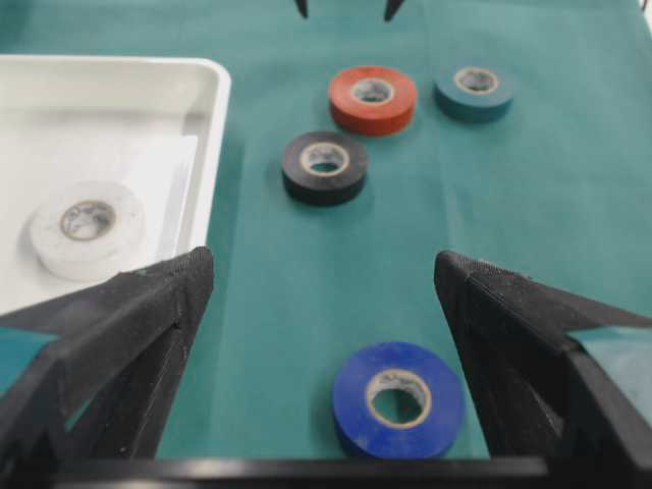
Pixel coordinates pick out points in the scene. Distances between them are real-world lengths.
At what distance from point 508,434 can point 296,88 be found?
49.1cm

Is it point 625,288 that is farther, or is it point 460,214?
point 460,214

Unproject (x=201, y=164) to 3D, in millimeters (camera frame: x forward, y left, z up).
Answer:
(506, 90, 58)

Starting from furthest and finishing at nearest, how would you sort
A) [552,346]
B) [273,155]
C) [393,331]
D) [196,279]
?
[273,155]
[393,331]
[196,279]
[552,346]

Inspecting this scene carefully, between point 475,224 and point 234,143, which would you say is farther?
point 234,143

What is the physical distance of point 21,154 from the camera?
51.5 cm

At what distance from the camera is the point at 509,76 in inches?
22.65

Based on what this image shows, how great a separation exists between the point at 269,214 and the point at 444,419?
20.0cm

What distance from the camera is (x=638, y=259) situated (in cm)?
46.4

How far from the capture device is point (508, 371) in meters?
0.135

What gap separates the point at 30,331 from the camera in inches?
3.90

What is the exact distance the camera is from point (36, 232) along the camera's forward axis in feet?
1.432

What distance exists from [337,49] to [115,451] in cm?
55.0

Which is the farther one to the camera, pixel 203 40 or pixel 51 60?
pixel 203 40

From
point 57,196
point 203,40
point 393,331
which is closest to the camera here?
point 393,331

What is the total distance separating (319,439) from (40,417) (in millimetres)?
300

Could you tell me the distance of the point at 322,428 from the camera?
377 millimetres

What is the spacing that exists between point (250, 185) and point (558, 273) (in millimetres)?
236

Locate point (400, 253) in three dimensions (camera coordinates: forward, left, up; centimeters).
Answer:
(46.3, -6.0, -1.0)

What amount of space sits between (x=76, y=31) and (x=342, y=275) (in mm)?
385

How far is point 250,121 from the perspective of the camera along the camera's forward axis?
55.1 centimetres

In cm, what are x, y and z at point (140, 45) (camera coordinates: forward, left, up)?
(61.7, 16.9, 18.5)

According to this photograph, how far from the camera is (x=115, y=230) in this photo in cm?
44.0
